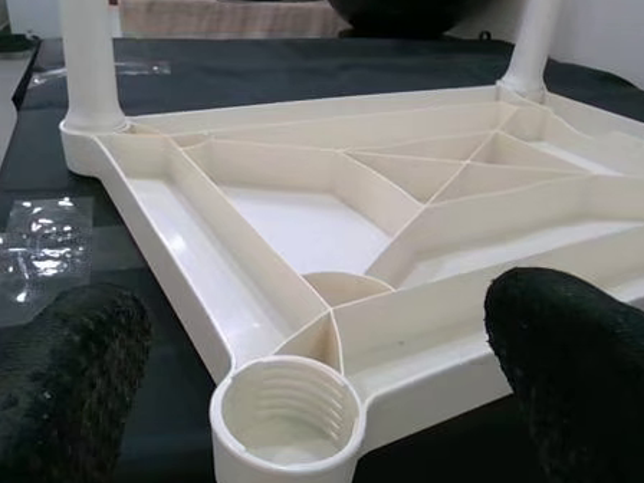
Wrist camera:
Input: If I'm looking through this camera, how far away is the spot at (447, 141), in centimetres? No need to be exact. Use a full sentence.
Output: The range from the camera to the spot at (447, 141) is 52 centimetres.
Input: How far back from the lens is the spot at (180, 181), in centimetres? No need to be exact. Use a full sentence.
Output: The spot at (180, 181) sits 44 centimetres from the camera.
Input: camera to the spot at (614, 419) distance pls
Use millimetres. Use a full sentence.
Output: Relative to the camera, the spot at (614, 419) sits at a depth of 73 millimetres.
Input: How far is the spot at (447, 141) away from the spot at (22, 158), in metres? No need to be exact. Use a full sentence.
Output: The segment joining the spot at (447, 141) and the spot at (22, 158) has a length of 0.38 metres.
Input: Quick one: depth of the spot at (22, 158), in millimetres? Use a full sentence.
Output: In camera coordinates, the spot at (22, 158) has a depth of 505 millimetres.
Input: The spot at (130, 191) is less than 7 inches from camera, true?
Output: No
